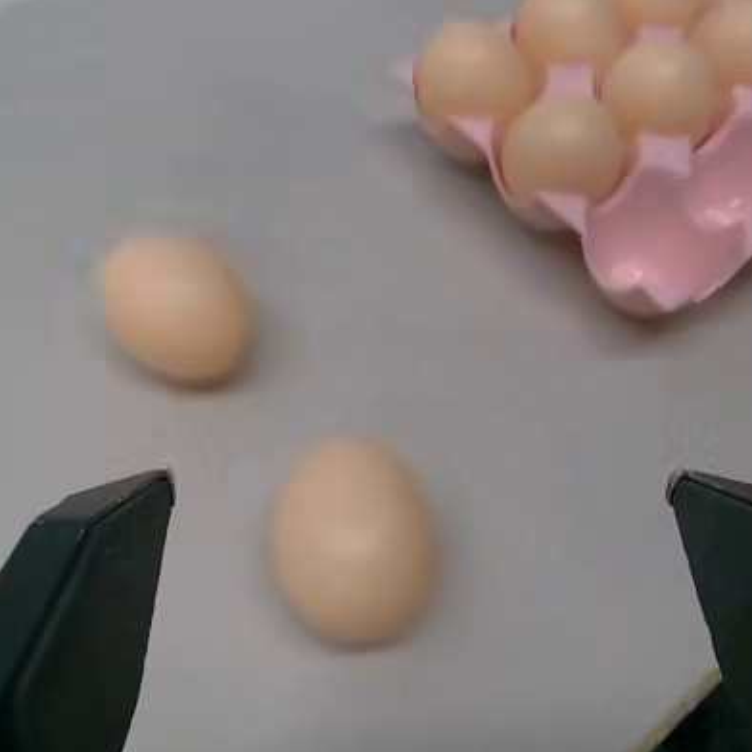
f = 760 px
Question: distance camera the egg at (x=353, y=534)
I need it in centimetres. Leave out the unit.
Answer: 16.9

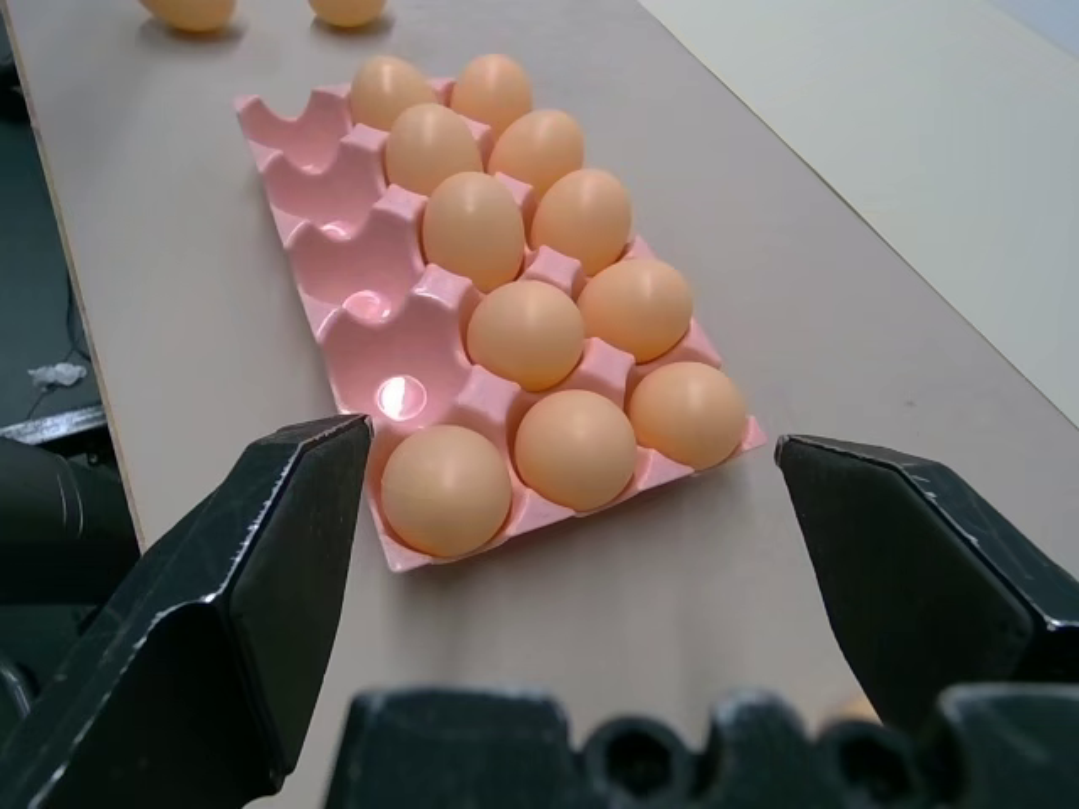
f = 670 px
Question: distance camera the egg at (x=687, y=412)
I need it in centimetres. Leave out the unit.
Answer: 21.6

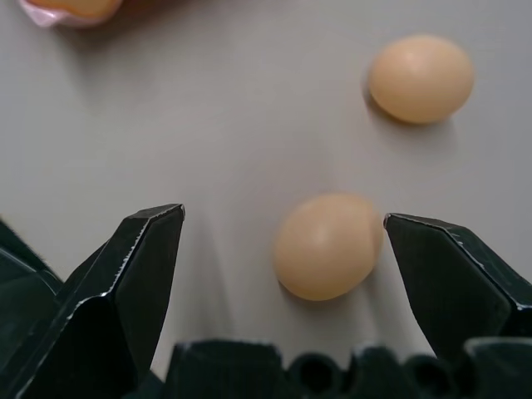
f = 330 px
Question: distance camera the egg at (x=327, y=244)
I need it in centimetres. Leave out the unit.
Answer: 10.7

